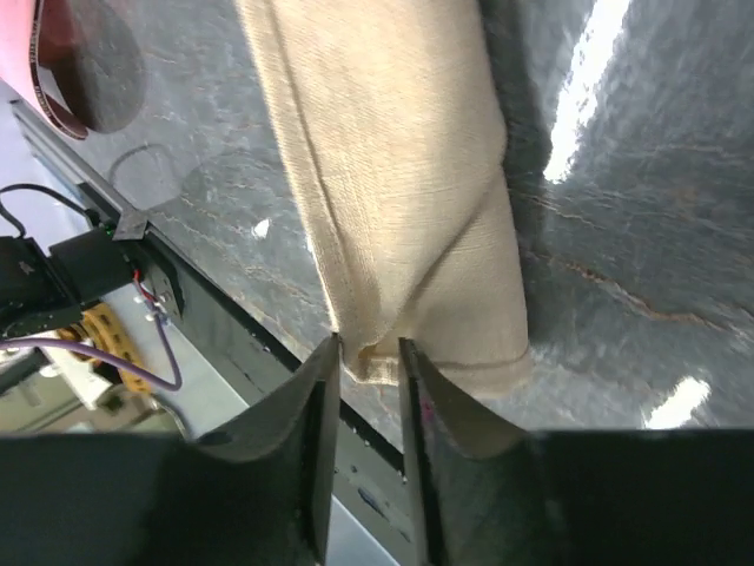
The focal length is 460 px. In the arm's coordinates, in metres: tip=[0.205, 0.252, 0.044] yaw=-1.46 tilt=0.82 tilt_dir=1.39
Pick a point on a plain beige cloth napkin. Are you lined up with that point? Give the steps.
Plain beige cloth napkin: pixel (389, 124)
Spot straight below the gripper: (375, 343)
Gap right in the image ~ -0.005 m (measured in the arm's xy plane; from this camera angle, the point appears right of the landing spot)
Gap up in the image ~ 0.068 m
Image right, in the arm's axes = (cos(yaw), sin(yaw)) = (cos(-1.46), sin(-1.46)) = (0.111, -0.994)
Image up, in the arm's axes = (-sin(yaw), cos(yaw)) = (0.994, 0.111)
Move = gap right * image right + gap up * image up = -0.005 * (0.111, -0.994) + 0.068 * (0.994, 0.111) = (0.067, 0.013) m
New position = tip + move = (0.205, 0.252) + (0.067, 0.013) = (0.272, 0.265) m
Length of the move = sqrt(0.067**2 + 0.013**2) = 0.068 m
Lined up (within 0.02 m)? 0.068 >= 0.02, so no
